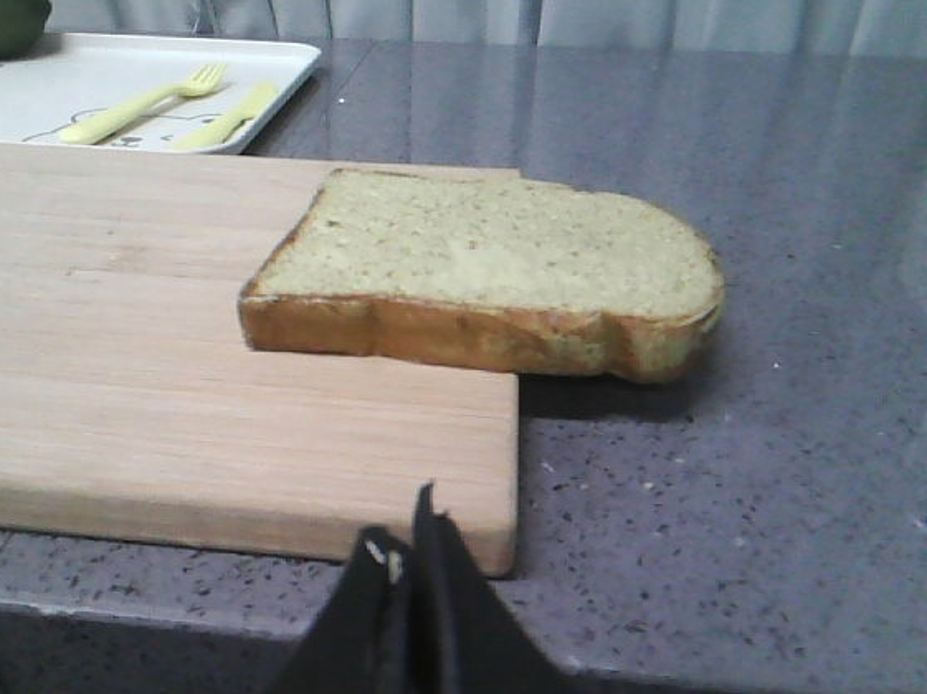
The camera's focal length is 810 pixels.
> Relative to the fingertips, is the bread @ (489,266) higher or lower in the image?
higher
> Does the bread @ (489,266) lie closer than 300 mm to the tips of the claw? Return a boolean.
true
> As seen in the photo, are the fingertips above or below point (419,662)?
above
